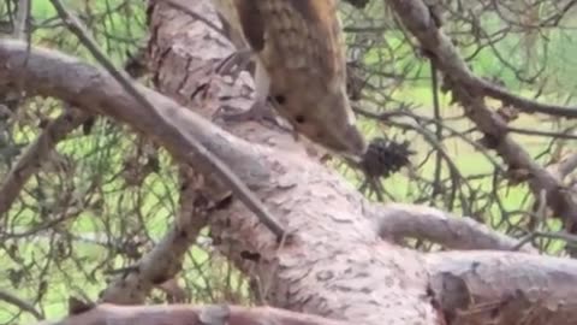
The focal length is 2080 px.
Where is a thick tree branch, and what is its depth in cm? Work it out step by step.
Position in the image: (441, 229)
Edges: (374, 214), (536, 250)
Size in the image = sqrt((536 - 374)^2 + (250 - 214)^2) = 166 px
True size: about 14.0 cm
Depth = focal length * true size / size in the image = 2080 * 14.0 / 166 = 175.4 cm
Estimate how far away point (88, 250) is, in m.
2.460
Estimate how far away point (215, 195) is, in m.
1.705
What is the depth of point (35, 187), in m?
2.344
